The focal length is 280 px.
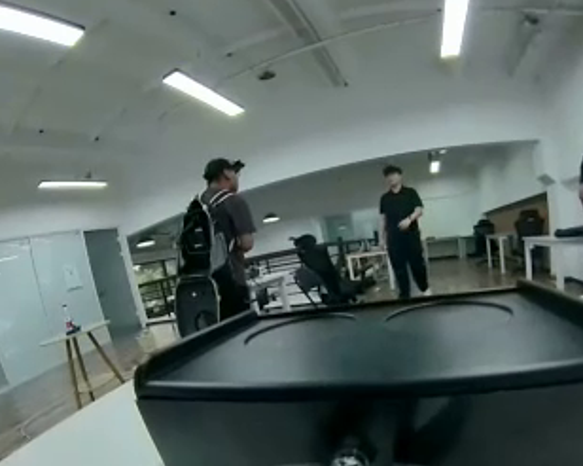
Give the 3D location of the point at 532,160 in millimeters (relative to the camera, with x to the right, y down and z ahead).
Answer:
(3490, -1370, 3525)

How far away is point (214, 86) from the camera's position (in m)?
4.308

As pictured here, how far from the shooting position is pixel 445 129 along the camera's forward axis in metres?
3.750

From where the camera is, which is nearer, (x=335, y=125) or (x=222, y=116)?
(x=335, y=125)

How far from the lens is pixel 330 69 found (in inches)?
154.56

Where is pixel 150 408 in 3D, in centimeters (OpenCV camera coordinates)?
(-8.2, 8.9, 13.5)

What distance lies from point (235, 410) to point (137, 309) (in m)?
6.832

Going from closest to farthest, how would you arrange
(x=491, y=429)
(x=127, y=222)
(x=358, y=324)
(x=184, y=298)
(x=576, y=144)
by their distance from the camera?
1. (x=491, y=429)
2. (x=358, y=324)
3. (x=184, y=298)
4. (x=576, y=144)
5. (x=127, y=222)

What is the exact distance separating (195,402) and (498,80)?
16.323 feet

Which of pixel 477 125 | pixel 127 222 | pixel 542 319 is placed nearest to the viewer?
pixel 542 319

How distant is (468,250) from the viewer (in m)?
5.327

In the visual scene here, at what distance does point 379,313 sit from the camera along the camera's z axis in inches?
7.65

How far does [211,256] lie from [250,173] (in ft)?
11.193

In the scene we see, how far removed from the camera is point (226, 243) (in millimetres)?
1809

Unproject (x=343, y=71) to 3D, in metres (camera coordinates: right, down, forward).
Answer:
(0.642, -2.341, 4.072)

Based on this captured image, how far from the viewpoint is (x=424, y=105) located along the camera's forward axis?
12.715ft

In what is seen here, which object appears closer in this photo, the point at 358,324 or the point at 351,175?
the point at 358,324

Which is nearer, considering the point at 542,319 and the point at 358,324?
the point at 542,319

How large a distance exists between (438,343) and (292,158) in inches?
186.29

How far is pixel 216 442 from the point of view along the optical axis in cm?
11.6

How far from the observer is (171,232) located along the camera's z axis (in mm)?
6049

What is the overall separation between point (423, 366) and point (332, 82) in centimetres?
476.8

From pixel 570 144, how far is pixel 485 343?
4224 mm
